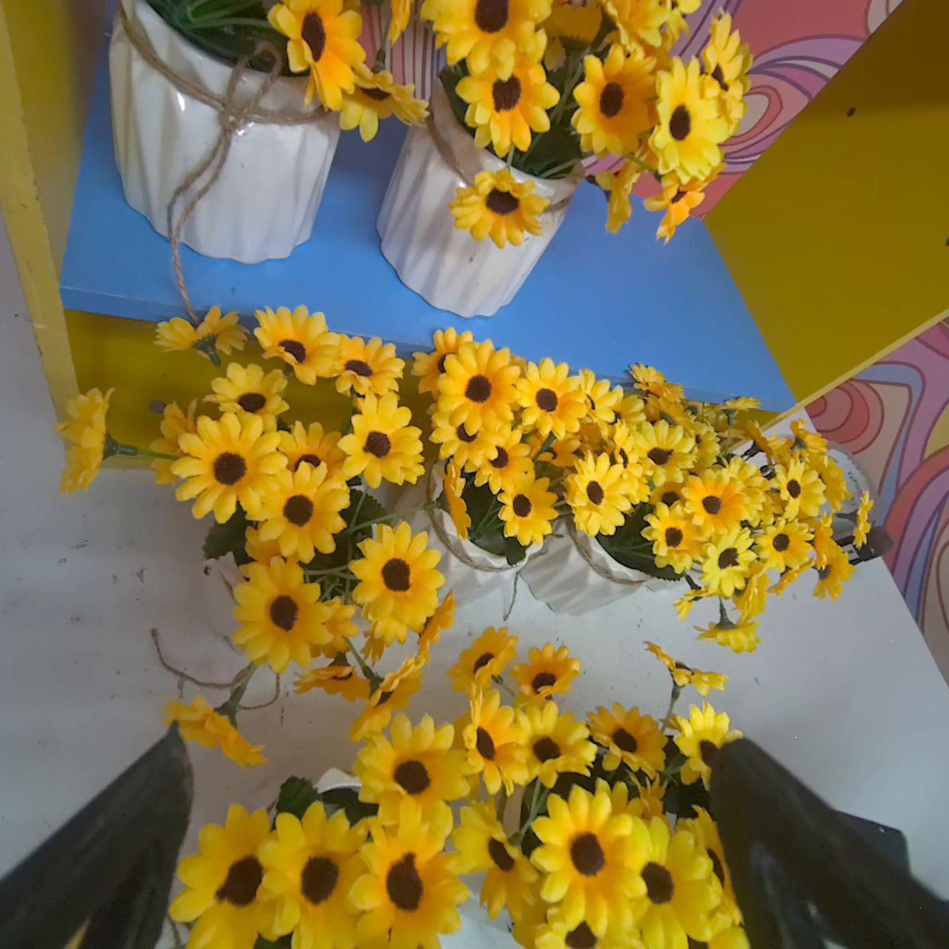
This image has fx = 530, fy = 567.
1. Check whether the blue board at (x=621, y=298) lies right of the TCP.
yep
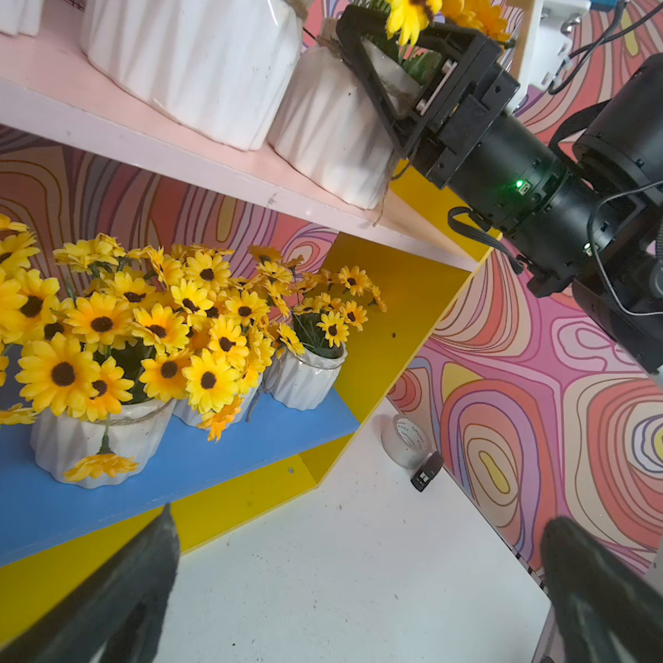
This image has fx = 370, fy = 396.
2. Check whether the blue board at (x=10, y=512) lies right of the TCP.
nope
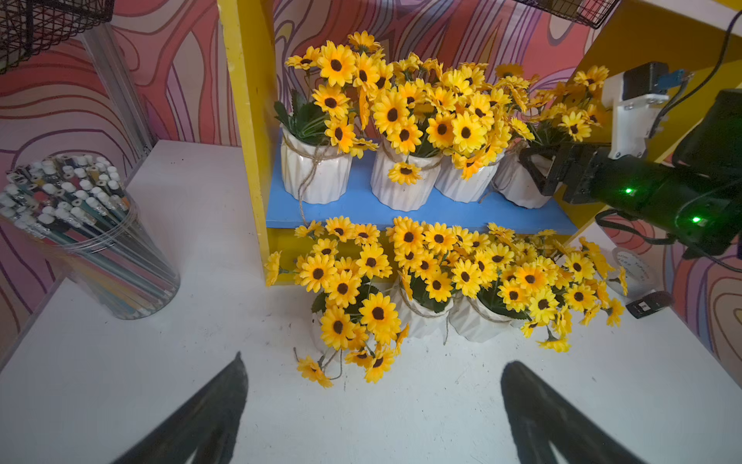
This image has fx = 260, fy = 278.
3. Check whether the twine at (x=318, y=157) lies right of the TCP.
nope
